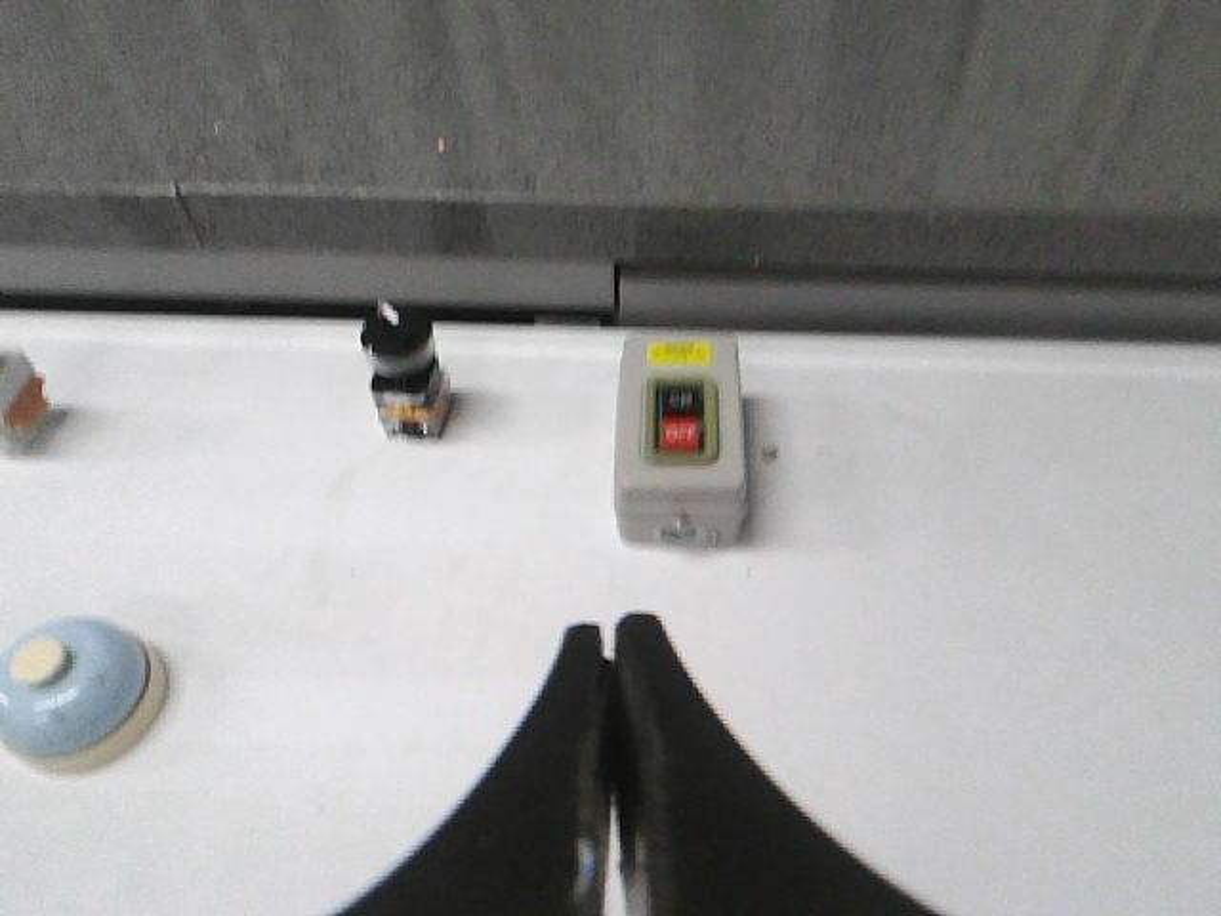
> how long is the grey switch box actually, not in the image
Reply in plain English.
About 10 centimetres.
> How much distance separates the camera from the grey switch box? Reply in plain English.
I'd estimate 41 centimetres.
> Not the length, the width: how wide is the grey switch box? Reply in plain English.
About 6 centimetres across.
